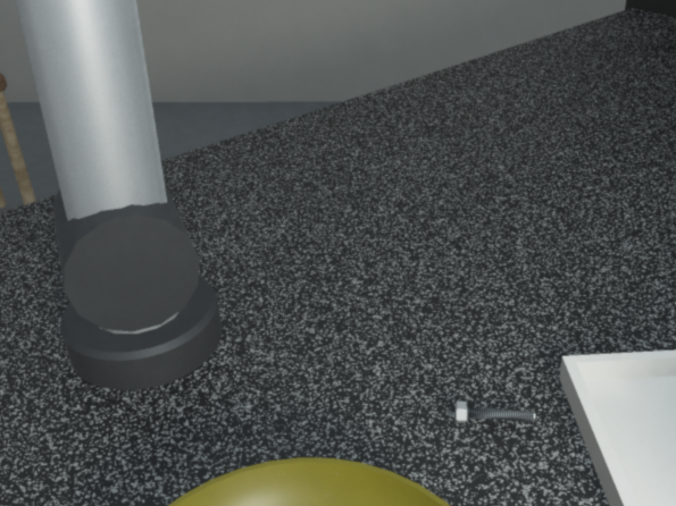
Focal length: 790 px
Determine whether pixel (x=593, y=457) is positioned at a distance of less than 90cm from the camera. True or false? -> True
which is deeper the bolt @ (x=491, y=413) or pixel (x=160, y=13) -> Pixel (x=160, y=13)
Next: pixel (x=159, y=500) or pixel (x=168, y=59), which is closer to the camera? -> Pixel (x=159, y=500)
